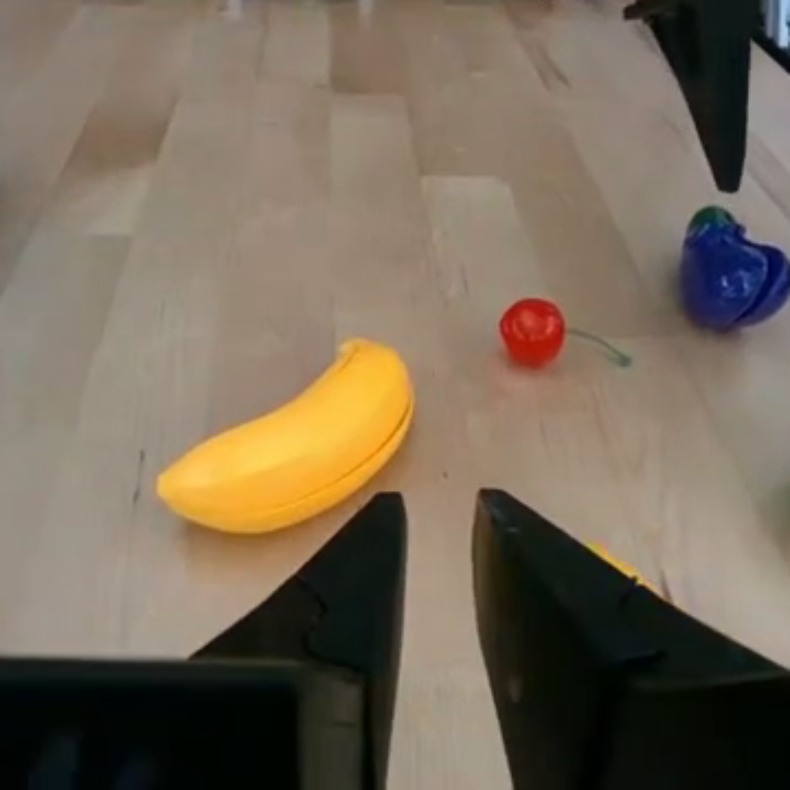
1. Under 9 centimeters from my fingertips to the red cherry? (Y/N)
N.
